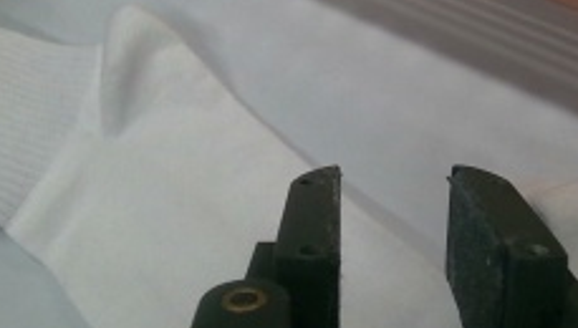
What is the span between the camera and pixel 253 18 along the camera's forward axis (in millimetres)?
194

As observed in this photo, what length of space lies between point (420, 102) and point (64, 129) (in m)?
0.124

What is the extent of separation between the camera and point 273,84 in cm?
18.1

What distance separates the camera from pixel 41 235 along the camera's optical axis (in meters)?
0.188

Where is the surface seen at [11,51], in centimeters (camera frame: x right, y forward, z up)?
(-10.5, 22.4, 4.3)

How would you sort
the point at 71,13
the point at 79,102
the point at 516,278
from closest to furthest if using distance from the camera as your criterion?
the point at 516,278, the point at 79,102, the point at 71,13

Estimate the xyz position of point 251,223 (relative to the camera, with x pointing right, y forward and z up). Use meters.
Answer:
(-0.011, 0.165, -0.018)

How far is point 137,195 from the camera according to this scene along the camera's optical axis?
182 millimetres

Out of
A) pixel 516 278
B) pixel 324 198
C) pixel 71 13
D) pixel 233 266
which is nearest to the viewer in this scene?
pixel 516 278

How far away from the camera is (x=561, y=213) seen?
104 millimetres

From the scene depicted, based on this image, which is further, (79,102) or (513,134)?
(79,102)

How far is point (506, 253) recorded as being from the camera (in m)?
0.071

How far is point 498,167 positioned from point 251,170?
0.242 feet

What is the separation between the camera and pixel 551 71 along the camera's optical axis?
151mm

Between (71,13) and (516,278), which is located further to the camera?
(71,13)

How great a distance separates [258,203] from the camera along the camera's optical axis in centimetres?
16.7

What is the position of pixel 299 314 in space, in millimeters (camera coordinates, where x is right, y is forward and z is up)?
(2, 75, -21)

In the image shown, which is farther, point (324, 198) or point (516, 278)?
point (324, 198)

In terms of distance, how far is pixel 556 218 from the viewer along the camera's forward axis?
10.3 centimetres

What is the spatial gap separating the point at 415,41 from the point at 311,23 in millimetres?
36

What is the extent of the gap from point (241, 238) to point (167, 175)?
0.035 m

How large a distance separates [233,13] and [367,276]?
0.106 metres

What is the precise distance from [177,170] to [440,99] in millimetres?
86
